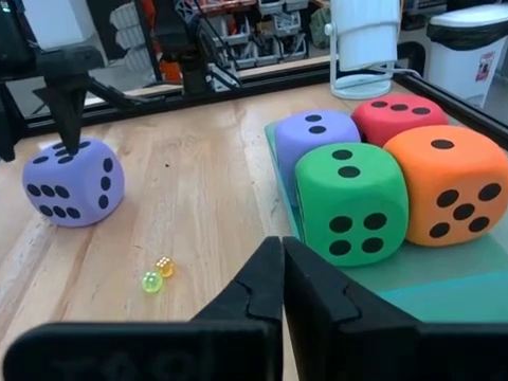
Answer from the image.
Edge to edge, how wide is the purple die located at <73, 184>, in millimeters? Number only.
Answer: 104
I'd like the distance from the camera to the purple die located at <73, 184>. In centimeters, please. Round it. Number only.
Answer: 36
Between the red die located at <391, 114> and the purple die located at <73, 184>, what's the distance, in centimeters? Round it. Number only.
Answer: 33
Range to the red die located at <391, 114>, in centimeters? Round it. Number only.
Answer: 33
